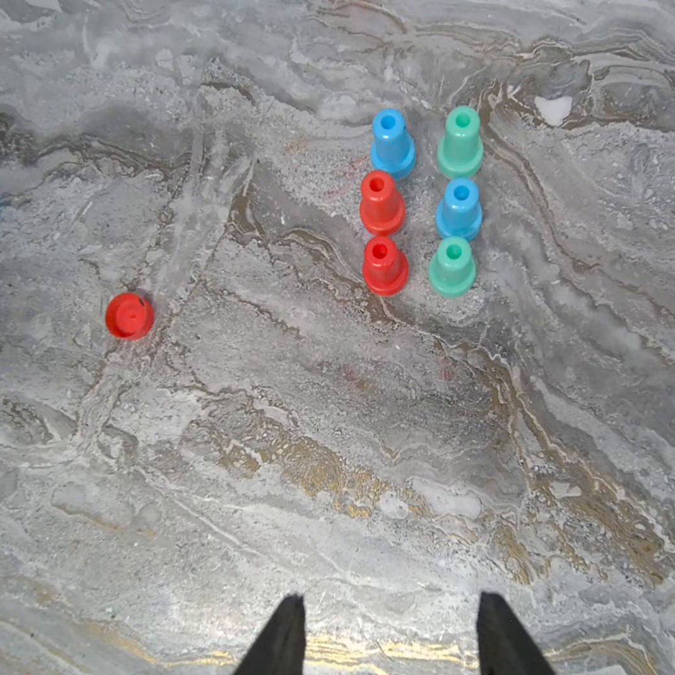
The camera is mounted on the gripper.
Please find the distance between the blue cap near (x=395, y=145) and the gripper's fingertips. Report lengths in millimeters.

214 millimeters

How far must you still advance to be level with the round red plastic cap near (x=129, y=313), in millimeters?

185 millimeters

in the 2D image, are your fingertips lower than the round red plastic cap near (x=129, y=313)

yes

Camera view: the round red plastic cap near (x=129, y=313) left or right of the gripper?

left

